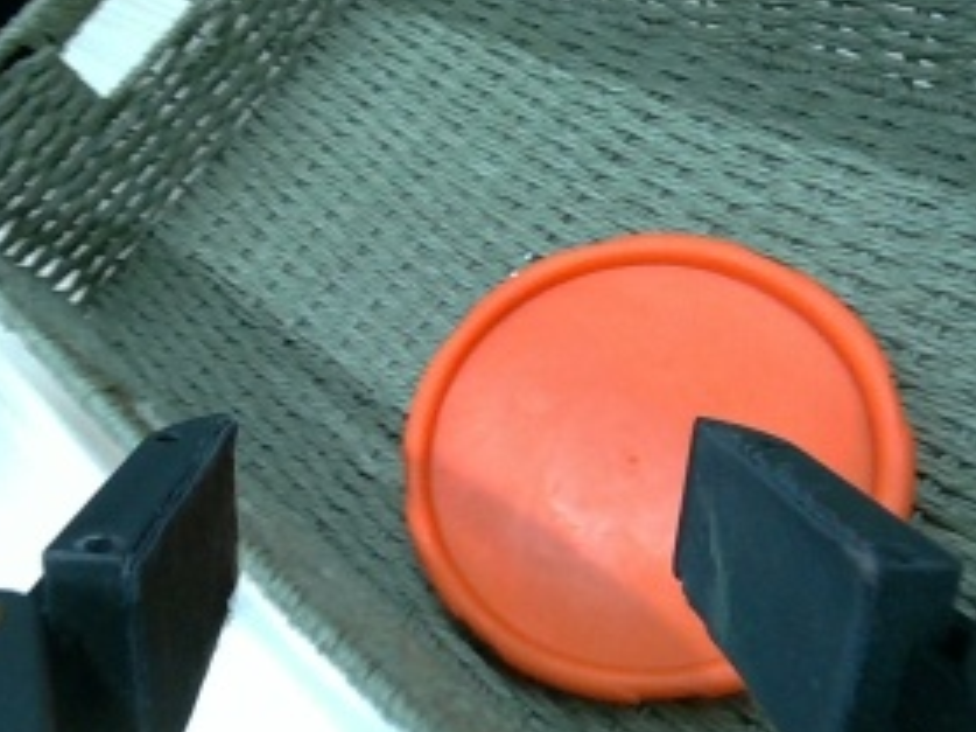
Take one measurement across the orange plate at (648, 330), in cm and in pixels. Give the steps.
Real size ≈ 14.8 cm
Opposite edges: (479, 631), (813, 283)
Size in pixels = √((813 − 479)² + (631 − 283)²) = 482 px
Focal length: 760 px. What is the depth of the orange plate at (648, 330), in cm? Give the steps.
Depth = focal length × real size / size in pixels = 760 × 14.8 / 482 = 23.3 cm
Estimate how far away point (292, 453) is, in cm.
31.2
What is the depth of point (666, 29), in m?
0.315
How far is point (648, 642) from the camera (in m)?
0.217
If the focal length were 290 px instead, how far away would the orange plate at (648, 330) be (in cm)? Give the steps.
Depth = focal length × real size / size in pixels = 290 × 14.8 / 482 = 8.9 cm
